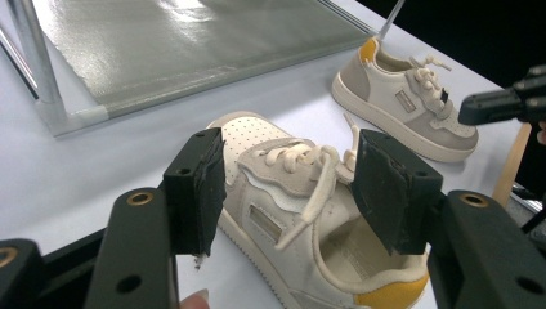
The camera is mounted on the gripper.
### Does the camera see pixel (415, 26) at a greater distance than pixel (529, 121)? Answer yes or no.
Yes.

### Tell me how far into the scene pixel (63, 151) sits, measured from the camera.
About 0.18 meters.

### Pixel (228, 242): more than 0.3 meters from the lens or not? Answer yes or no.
No.

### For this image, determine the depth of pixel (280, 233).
About 0.13 meters.

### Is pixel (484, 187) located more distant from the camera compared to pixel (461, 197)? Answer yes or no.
Yes.

